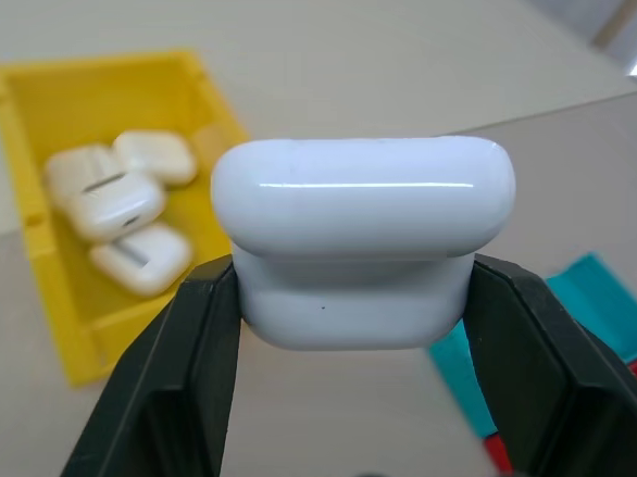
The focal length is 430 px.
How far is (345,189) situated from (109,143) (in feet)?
0.850

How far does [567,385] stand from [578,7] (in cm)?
111.0

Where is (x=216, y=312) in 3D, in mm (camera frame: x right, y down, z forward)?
(-18, 13, 76)

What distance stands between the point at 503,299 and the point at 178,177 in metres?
0.232

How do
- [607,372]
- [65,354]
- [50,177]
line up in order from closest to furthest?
1. [607,372]
2. [65,354]
3. [50,177]

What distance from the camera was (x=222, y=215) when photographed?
0.076m

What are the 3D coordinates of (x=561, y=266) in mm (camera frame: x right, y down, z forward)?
(182, 21, 323)

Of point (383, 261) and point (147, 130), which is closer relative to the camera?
point (383, 261)

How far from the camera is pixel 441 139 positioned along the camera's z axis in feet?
0.257

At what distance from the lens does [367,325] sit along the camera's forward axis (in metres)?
0.090

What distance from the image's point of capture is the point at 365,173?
7.2 cm

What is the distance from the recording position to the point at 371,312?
0.089m

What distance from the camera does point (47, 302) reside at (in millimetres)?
172

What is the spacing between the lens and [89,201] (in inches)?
8.85

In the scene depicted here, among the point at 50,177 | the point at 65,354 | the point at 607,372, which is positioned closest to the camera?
the point at 607,372

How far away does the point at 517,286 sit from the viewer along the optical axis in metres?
0.079

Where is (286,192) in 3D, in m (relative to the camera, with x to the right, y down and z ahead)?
(-0.005, -0.008, 0.071)

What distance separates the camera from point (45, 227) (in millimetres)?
180

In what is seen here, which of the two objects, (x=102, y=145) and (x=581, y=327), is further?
(x=102, y=145)

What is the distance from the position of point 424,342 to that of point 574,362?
0.110 ft

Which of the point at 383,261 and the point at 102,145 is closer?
the point at 383,261

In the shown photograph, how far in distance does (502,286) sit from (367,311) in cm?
2.6

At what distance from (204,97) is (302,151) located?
20.3 centimetres
